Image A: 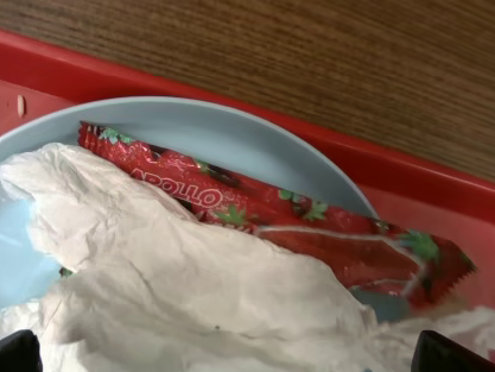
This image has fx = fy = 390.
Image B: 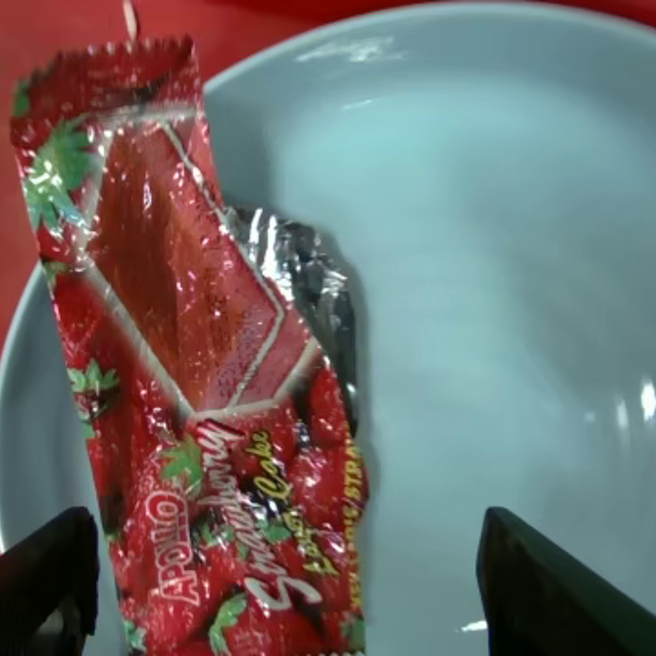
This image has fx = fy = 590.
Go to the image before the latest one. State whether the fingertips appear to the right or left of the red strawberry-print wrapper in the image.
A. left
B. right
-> A.
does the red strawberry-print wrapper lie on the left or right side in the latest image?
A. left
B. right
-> A.
